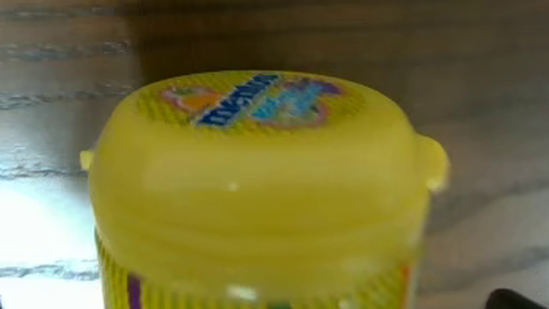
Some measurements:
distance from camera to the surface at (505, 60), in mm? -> 124 millimetres
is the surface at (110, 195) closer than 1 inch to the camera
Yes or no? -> no
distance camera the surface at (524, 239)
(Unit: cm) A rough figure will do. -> 15 centimetres
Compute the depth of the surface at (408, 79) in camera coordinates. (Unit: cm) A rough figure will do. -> 12 centimetres
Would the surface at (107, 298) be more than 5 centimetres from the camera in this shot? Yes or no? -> yes
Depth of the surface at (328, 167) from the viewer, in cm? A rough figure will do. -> 8 centimetres
